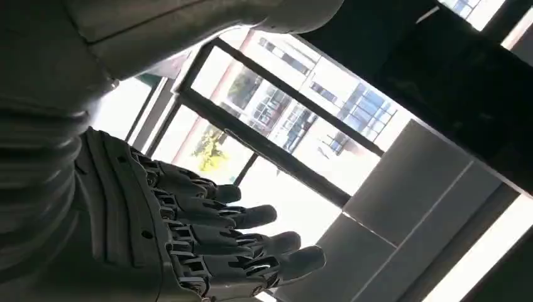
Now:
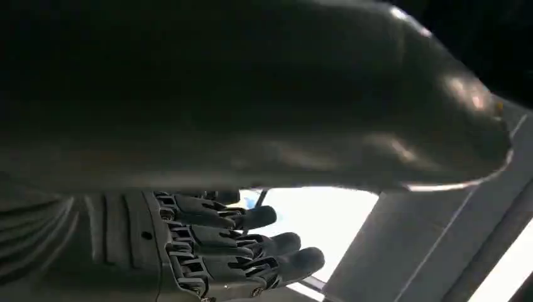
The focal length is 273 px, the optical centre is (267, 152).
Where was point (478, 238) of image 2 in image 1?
[425, 259]
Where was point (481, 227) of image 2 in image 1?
[429, 250]
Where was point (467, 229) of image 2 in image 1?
[417, 250]
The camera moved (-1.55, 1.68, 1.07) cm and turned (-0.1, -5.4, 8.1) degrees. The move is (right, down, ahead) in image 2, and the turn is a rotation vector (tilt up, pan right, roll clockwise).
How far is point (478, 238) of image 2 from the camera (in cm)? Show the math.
In image 1: (425, 259)
Lens distortion: small
Without the rotation = (425, 259) rotated by (0.1, 5.4, -8.1) degrees = (476, 239)
Parallax in x = 476 − 478 = -2 px, too small to triangulate
Estimated depth ≈ 265.0 cm
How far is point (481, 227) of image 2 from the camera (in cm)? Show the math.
In image 1: (429, 250)
Lens distortion: small
Without the rotation = (429, 250) rotated by (0.1, 5.4, -8.1) degrees = (479, 229)
Parallax in x = 479 − 481 = -2 px, too small to triangulate
Estimated depth ≈ 264.2 cm
